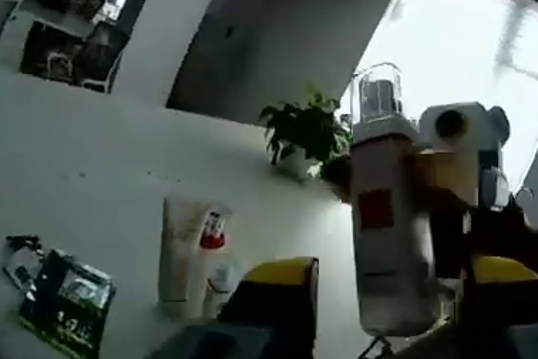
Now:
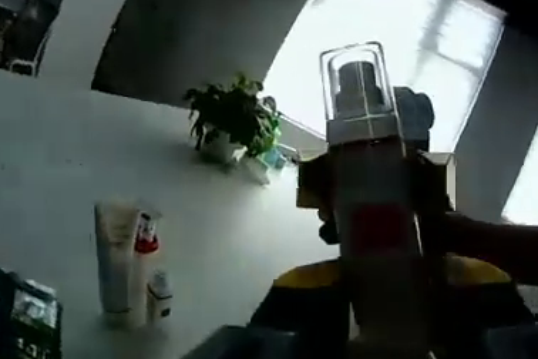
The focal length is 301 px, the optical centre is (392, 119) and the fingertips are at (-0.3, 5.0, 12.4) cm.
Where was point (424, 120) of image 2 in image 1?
[494, 133]
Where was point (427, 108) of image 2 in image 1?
[500, 122]
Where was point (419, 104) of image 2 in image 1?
[489, 117]
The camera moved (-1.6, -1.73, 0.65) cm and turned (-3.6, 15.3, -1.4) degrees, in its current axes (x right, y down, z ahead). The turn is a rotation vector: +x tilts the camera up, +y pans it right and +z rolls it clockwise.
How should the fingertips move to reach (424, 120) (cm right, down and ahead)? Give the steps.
In image 1: (494, 133)
Lens distortion: too large to triangulate
Depth: about 24.4 cm
Right of the camera = (x - centre x) * depth / focal length = (424 - 392) * 24.4 / 301 = 2.6 cm
Down from the camera = (y - centre y) * depth / focal length = (120 - 119) * 24.4 / 301 = 0.1 cm
From the fingertips = (right, down, depth) - fingertips = (2.6, 0.1, 24.4) - (-0.3, 5.0, 12.4) = (2.9, -4.9, 12.0) cm
Would the fingertips close on that exact spot? no
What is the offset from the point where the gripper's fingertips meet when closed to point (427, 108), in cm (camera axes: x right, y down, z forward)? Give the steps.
In image 1: (500, 122)
Lens distortion: too large to triangulate
Depth: about 26.1 cm
Right of the camera = (x - centre x) * depth / focal length = (427 - 392) * 26.1 / 301 = 3.0 cm
Down from the camera = (y - centre y) * depth / focal length = (108 - 119) * 26.1 / 301 = -1.0 cm
From the fingertips = (right, down, depth) - fingertips = (3.0, -1.0, 26.1) - (-0.3, 5.0, 12.4) = (3.3, -6.0, 13.7) cm
Would the fingertips close on that exact spot? no
